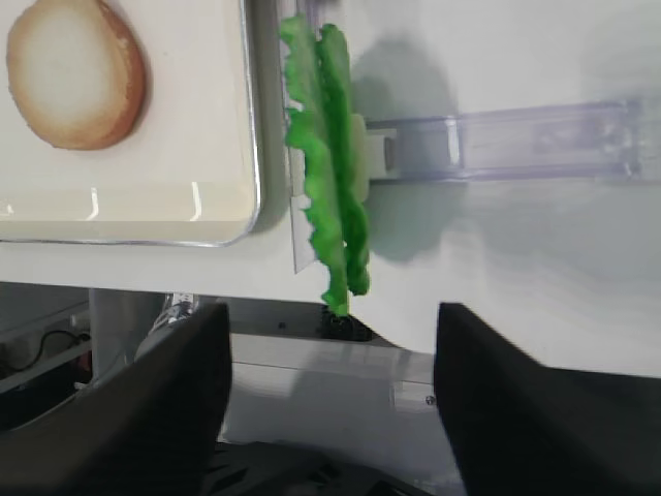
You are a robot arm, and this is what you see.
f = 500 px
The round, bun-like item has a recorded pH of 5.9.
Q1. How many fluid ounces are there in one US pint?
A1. There are 16 US fluid ounces in one US pint.

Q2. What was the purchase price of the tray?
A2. The price of the tray cannot be determined from the photo.

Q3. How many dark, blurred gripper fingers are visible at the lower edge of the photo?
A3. Two dark gripper fingers are visible.

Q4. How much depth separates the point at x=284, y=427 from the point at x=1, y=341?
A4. Roughly 21.4 in.

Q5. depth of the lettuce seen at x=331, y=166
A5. Roughly 6.3 in.

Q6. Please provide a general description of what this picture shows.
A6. The picture shows a light-coloured work surface with a round, bun-like item on a pale tray, wavy green pieces resembling lettuce standing beside a clear plastic piece, and two dark, blurred gripper fingers in the foreground.

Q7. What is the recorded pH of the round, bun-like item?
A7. A pH of 5.9.

